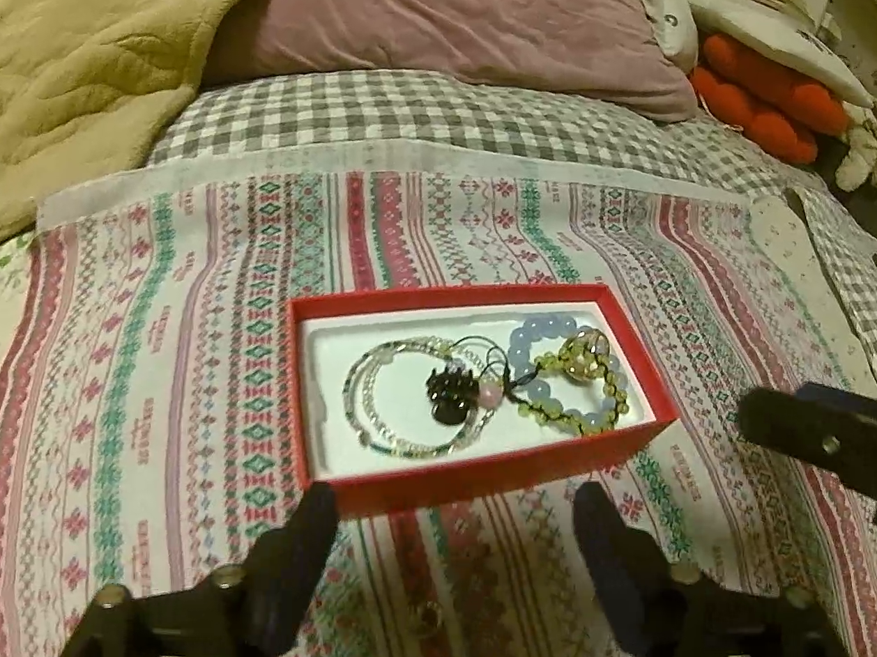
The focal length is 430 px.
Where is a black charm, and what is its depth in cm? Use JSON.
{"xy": [453, 388], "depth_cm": 18.8}
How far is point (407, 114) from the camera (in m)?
0.349
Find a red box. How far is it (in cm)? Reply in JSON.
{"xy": [429, 485], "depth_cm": 17.4}
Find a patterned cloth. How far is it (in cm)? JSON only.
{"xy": [135, 454], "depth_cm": 18.2}
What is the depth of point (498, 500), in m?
0.213
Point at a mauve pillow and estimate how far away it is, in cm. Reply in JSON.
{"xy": [426, 24], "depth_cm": 42.5}
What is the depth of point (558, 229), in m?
0.363
